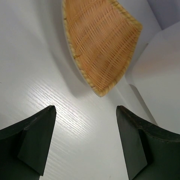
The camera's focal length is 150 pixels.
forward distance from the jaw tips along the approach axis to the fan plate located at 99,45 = 18.0 centimetres
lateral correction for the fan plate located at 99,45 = right
